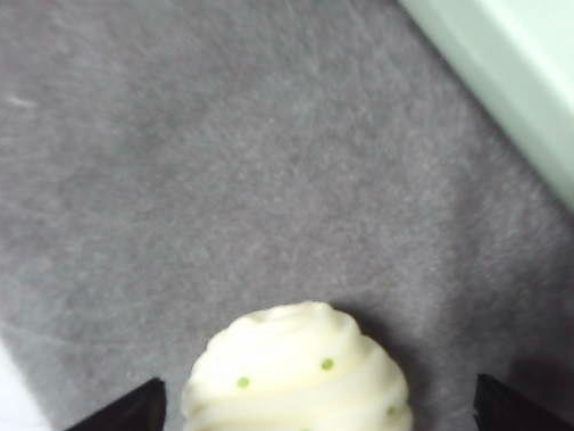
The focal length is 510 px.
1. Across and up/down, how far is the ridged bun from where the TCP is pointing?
0.006m to the left / 0.001m down
